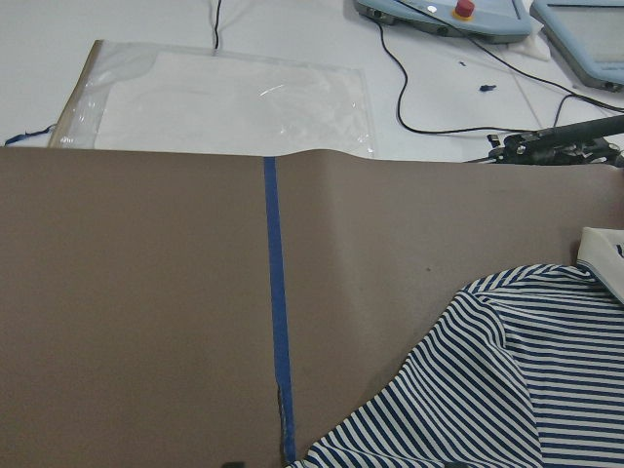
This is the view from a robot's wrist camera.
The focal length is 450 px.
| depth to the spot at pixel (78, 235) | 13 in |
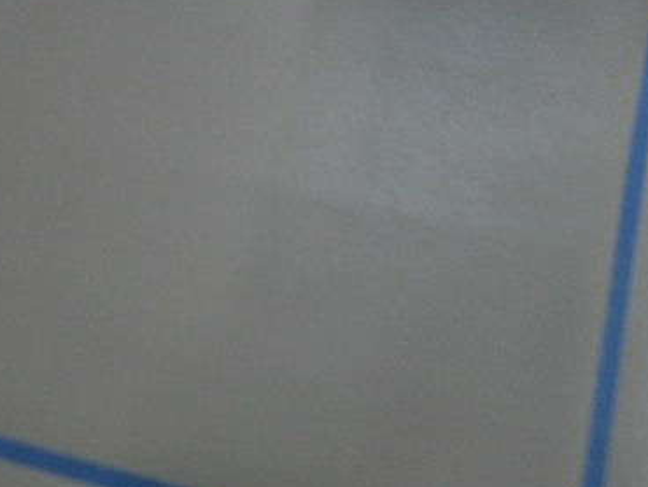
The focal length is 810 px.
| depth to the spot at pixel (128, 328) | 16 in |
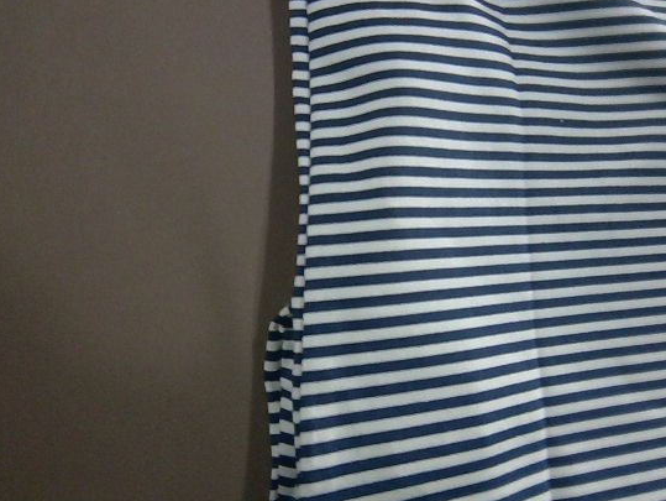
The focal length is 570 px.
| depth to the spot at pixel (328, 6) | 8 in |
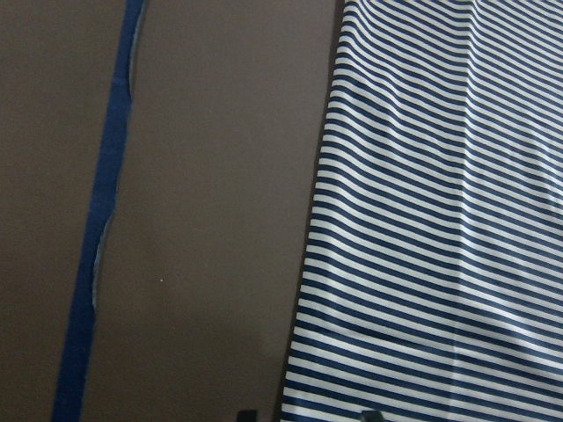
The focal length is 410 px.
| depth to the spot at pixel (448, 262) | 9 in |
